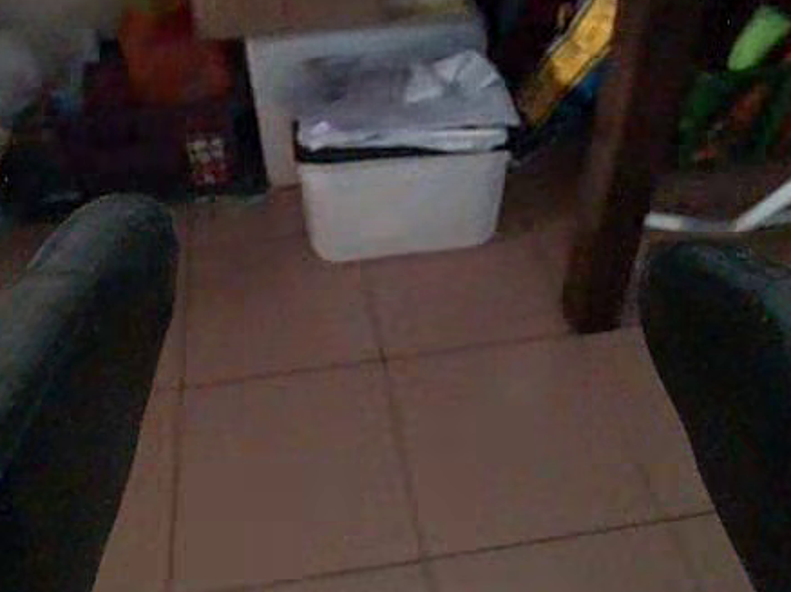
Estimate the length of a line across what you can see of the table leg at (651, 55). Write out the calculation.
Real span ≈ 8.1 cm
Edge pixels: (614, 46), (691, 66)
Apparent span = √((691 - 614)² + (66 - 46)²) = 80 px
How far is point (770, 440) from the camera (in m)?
0.07
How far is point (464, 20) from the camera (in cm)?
118.1
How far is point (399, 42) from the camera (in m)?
1.16
